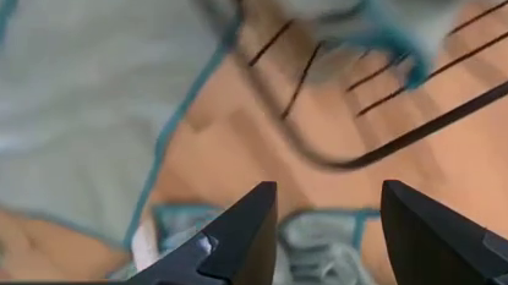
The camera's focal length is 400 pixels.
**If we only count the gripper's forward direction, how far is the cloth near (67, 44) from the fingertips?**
18.3 cm

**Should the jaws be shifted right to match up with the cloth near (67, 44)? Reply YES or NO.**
NO

